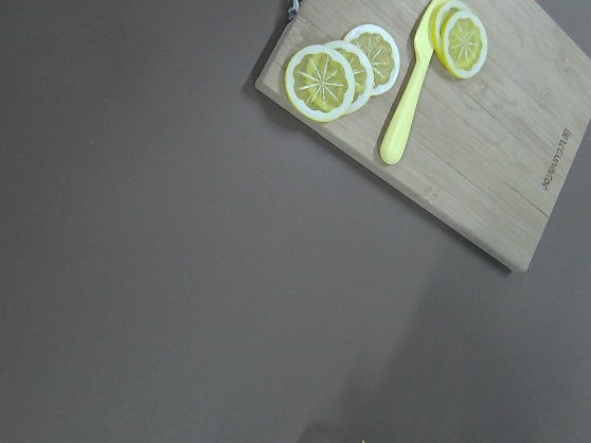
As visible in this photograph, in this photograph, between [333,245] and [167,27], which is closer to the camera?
[167,27]

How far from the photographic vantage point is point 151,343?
363 mm

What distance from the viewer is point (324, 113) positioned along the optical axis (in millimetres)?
392

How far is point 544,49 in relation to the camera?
0.506m

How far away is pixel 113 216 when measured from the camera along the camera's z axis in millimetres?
349

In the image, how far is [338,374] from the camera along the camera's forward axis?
0.433 m

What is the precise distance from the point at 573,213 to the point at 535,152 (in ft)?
0.344

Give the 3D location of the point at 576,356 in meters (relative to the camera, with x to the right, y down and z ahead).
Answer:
(0.320, 0.154, 0.569)

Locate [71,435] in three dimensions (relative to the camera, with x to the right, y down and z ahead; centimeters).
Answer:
(-15.9, 15.1, 34.1)

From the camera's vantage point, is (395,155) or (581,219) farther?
(581,219)

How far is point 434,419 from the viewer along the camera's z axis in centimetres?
48.2

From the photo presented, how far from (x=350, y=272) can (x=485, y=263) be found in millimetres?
159

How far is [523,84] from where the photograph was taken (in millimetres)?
495

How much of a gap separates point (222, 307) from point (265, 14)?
235 millimetres

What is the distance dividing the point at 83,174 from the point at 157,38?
0.113 meters

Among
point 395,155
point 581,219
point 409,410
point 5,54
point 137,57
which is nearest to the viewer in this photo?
point 5,54

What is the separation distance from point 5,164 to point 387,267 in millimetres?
315

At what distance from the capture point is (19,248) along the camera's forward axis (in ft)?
1.062

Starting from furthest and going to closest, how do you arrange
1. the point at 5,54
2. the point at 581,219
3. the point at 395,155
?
the point at 581,219
the point at 395,155
the point at 5,54

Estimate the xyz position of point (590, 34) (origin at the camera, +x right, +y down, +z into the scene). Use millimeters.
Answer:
(327, -208, 559)

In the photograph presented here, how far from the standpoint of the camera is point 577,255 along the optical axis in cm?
56.3

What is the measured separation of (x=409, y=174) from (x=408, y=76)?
8.4cm

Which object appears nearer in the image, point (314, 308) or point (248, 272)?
point (248, 272)
